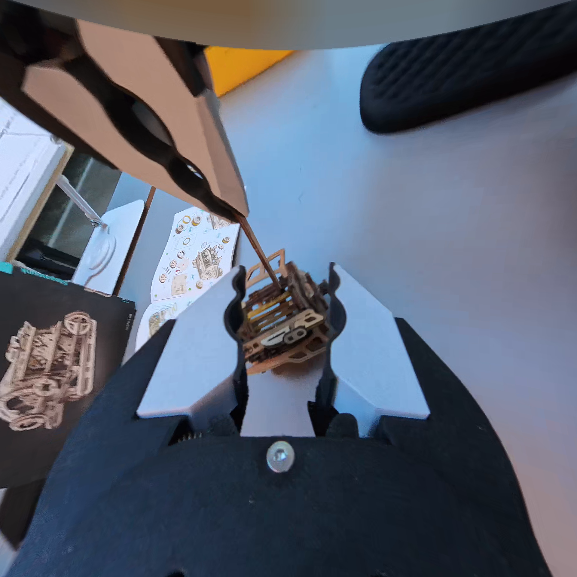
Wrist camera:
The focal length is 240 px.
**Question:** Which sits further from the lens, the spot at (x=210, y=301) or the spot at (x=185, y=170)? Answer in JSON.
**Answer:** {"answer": "spot at (x=185, y=170)"}

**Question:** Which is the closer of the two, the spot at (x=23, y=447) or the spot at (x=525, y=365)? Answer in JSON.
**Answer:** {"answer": "spot at (x=525, y=365)"}

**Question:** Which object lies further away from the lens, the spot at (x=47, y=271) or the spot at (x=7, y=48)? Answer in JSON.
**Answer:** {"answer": "spot at (x=47, y=271)"}

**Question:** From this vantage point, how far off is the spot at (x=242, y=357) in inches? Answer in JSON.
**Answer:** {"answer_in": 3.1}

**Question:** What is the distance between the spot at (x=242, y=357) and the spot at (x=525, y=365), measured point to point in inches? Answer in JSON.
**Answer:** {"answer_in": 6.6}

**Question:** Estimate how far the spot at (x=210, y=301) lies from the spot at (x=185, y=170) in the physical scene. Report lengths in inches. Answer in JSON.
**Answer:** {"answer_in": 3.1}

